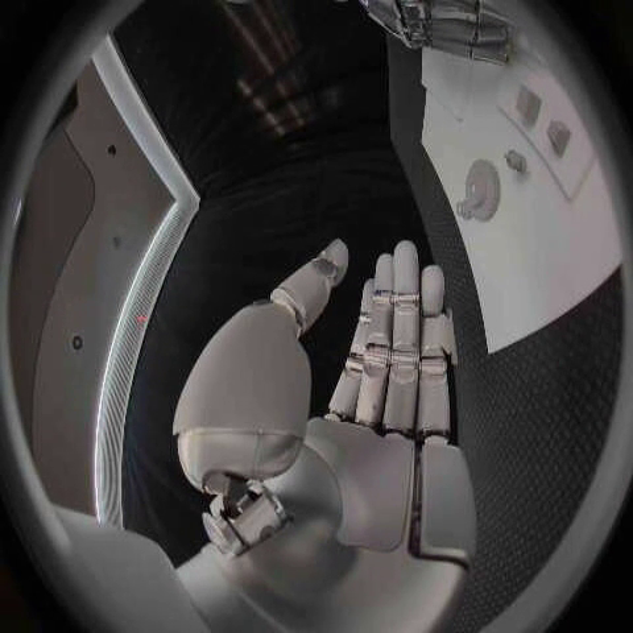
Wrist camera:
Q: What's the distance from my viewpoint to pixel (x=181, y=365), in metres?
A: 0.845 metres
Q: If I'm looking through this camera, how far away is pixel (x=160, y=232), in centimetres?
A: 107.1 centimetres
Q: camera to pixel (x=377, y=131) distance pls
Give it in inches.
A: 33.4 inches
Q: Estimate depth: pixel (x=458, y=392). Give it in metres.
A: 0.240 metres
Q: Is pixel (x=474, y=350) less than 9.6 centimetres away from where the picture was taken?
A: no
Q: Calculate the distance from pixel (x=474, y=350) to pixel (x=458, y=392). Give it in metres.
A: 0.077 metres
